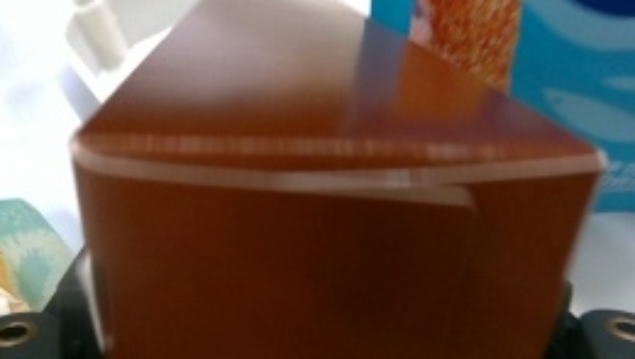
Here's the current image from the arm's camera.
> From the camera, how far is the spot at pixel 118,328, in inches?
Depth: 2.5 in.
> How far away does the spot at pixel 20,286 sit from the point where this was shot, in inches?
7.0 in from the camera.
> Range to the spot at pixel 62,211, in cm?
Roughly 22.2 cm from the viewpoint.
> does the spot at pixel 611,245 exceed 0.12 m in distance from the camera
yes
